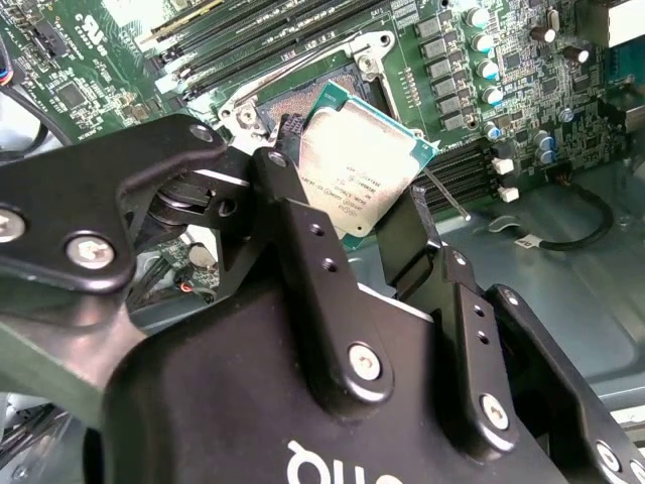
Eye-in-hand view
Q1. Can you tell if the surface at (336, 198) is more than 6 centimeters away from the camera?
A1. Yes

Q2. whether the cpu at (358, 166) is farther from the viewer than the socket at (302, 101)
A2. No

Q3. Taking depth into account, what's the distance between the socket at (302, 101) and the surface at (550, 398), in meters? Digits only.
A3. 0.181

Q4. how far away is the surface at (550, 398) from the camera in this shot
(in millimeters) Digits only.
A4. 99

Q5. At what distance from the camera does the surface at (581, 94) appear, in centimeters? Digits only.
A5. 21.9

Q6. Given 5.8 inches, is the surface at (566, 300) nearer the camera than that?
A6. No

